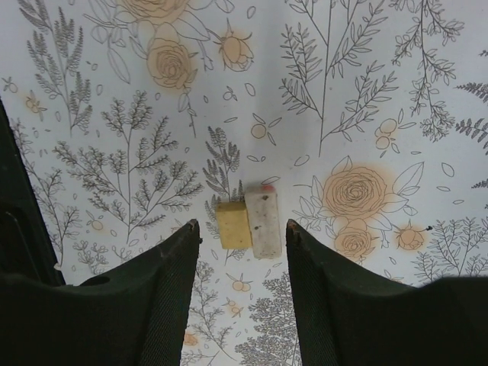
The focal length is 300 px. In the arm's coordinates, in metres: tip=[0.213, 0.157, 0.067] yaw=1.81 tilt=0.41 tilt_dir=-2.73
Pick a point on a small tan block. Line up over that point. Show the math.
Small tan block: at (231, 213)
Where the gripper would land: (249, 176)
Error right in the picture ≈ -0.012 m
Error up in the picture ≈ -0.023 m
Picture right, in the arm's axes = (cos(yaw), sin(yaw)) = (cos(1.81), sin(1.81)) = (-0.237, 0.972)
Picture up, in the arm's axes = (-sin(yaw), cos(yaw)) = (-0.972, -0.237)
Move = error right · picture right + error up · picture up = -0.012 · (-0.237, 0.972) + (-0.023) · (-0.972, -0.237) = (0.025, -0.006) m
New position = tip + move = (0.213, 0.157) + (0.025, -0.006) = (0.238, 0.151) m
Distance to move = √(0.025² + (-0.006)²) = 0.026 m
Lined up before moving (within 0.02 m)? 0.026 ≥ 0.02, so no
